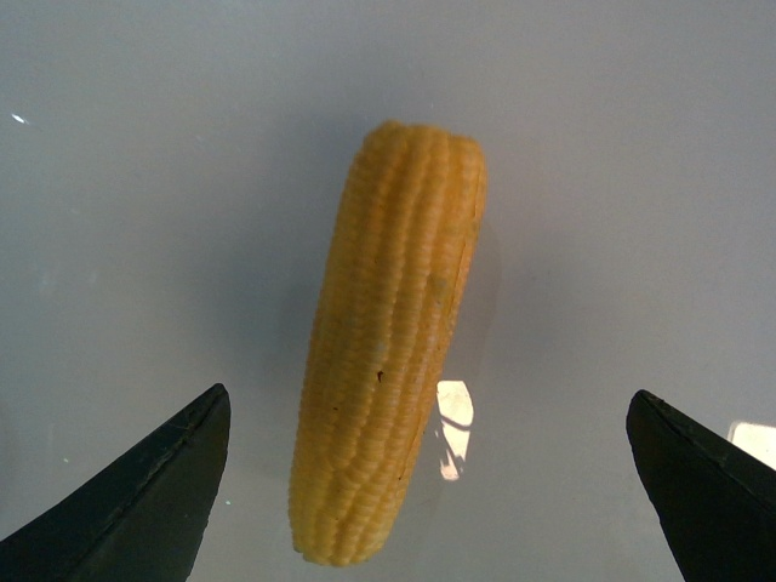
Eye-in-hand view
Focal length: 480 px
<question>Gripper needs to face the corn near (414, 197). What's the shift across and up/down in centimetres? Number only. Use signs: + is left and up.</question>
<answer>+0.0, +2.1</answer>
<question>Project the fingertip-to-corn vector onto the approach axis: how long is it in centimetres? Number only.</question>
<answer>7.0</answer>
